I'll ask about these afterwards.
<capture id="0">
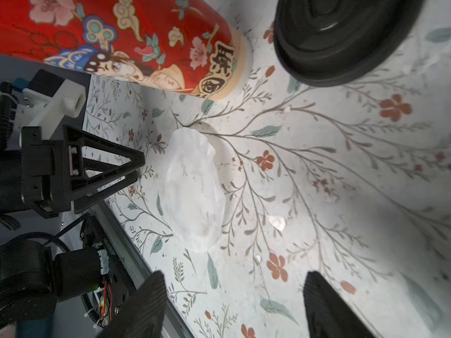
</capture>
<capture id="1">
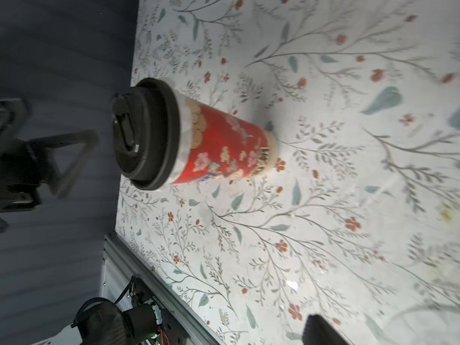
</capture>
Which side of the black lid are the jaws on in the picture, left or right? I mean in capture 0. Left.
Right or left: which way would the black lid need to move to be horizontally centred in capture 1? Right.
